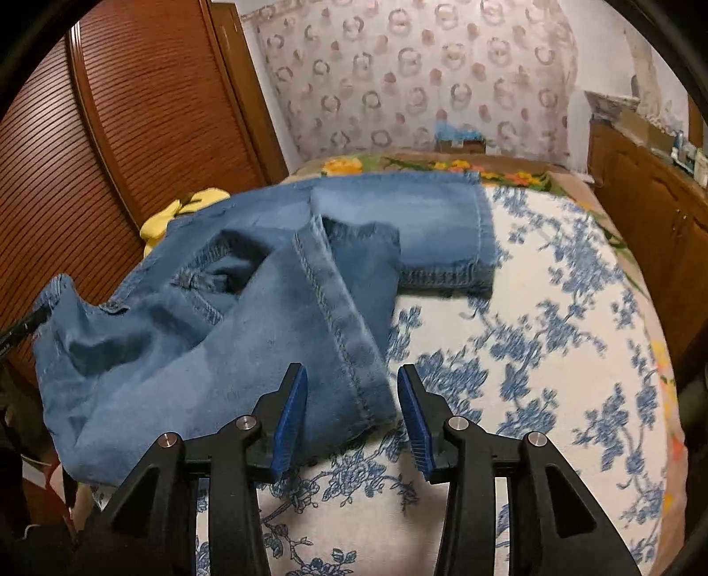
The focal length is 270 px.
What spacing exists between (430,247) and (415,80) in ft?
5.986

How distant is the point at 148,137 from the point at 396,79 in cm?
152.4

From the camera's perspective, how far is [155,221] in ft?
1.956

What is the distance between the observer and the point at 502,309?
0.167m

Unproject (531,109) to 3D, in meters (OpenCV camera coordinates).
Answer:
(1.149, -1.238, 1.134)

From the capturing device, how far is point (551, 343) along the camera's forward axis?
5.49 inches

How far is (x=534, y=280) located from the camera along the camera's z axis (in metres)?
0.177

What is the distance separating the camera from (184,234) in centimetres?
37.6

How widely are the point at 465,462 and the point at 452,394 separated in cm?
8.1

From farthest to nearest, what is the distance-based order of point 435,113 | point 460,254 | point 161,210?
1. point 435,113
2. point 161,210
3. point 460,254

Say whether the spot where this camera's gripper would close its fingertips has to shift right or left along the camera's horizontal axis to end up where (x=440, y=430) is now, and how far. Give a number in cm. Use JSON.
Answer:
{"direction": "right", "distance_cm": 2.7}

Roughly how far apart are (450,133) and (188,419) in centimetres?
188.6

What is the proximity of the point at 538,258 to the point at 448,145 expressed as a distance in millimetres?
1582

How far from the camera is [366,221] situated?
0.259 m

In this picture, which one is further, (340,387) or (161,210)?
(161,210)

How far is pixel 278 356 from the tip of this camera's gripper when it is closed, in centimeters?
4.0

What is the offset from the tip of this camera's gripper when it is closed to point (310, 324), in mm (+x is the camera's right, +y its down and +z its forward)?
(-22, -26, 7)

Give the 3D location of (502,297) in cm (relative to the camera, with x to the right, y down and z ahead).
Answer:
(10.7, -0.5, 17.4)

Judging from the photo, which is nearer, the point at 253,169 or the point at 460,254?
the point at 460,254

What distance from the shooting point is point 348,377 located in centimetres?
12.2

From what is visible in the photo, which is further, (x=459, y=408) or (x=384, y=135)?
(x=384, y=135)

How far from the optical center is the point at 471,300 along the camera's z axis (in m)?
0.179

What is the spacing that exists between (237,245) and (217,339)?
0.103m

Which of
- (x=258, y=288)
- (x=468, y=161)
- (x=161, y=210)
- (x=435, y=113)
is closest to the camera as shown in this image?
(x=258, y=288)

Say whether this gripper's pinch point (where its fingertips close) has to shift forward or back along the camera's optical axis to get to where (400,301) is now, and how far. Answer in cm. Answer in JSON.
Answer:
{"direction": "forward", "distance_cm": 6.4}

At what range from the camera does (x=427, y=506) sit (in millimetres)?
99

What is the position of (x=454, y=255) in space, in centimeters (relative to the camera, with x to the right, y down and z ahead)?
(7.6, -3.6, 19.2)
